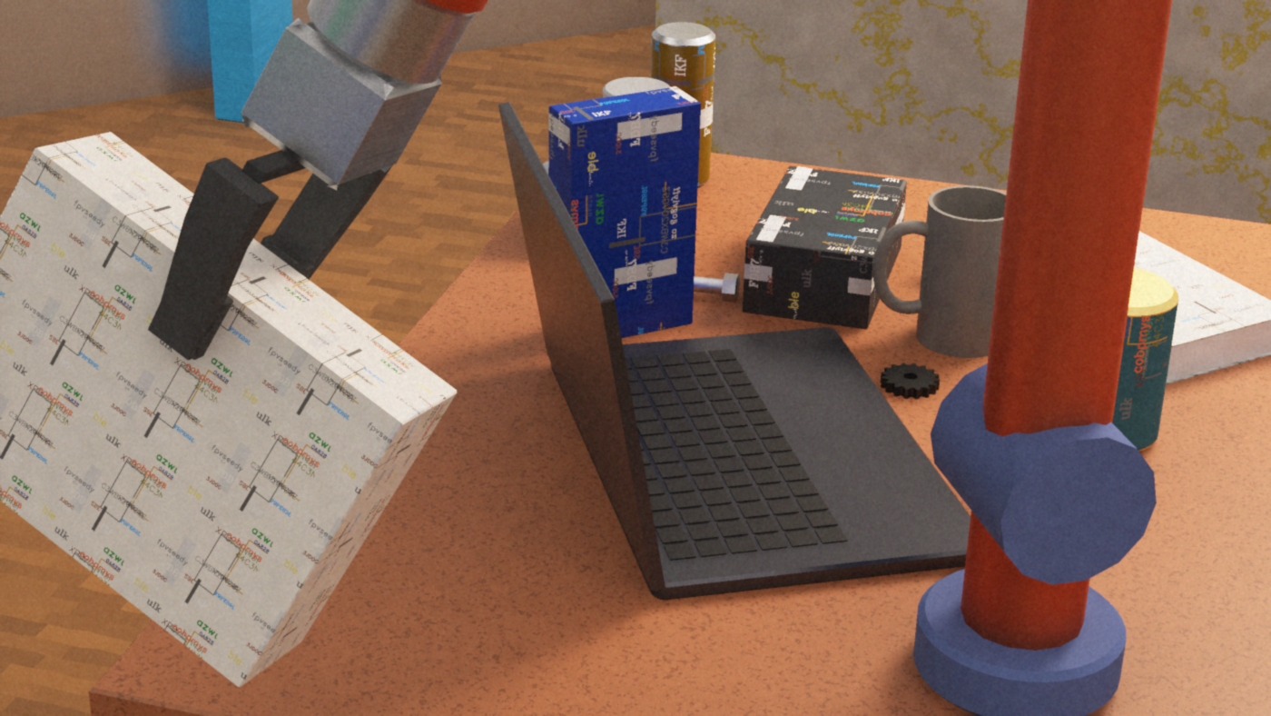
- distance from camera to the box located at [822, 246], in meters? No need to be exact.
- About 1.6 m
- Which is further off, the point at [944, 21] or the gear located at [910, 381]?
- The point at [944, 21]
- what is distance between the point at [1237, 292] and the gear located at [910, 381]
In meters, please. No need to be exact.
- About 0.3 m
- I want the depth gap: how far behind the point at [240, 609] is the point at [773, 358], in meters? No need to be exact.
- About 0.5 m
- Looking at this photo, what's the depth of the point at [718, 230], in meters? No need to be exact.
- About 1.8 m
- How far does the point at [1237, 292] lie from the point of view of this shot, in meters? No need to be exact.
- About 1.6 m
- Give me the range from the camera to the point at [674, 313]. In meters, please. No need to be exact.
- About 1.6 m
